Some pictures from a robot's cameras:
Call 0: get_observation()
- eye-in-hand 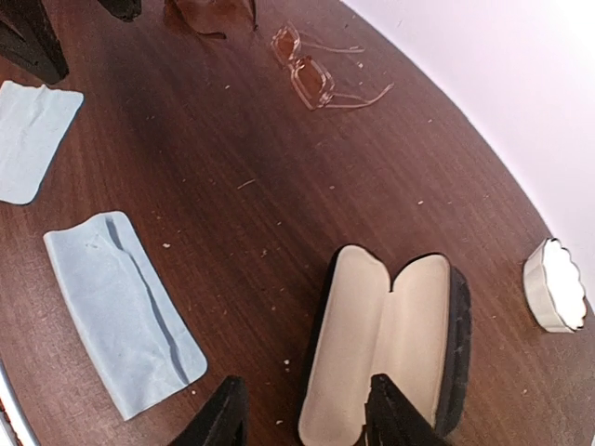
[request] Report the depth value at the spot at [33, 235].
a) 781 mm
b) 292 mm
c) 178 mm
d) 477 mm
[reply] c
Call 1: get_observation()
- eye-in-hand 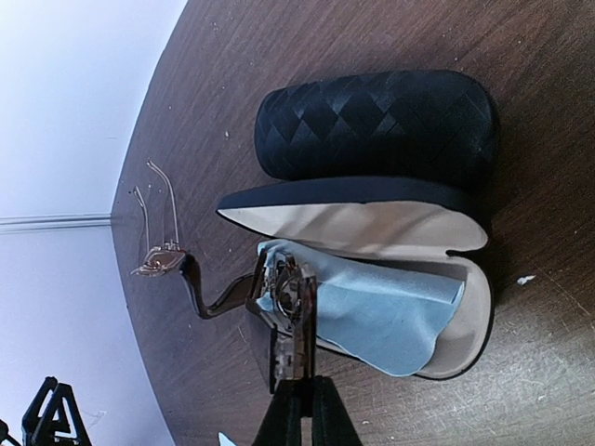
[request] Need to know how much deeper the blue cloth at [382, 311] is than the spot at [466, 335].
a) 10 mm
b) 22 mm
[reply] b
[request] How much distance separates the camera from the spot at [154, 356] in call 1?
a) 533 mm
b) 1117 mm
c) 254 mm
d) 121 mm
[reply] a
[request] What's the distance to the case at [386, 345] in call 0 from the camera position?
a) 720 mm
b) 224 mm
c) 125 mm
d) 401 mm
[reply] b
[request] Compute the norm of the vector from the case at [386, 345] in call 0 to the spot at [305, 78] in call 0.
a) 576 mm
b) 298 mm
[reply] b
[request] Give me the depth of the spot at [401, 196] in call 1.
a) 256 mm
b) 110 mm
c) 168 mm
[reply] b
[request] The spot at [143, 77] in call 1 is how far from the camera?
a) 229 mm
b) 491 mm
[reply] b
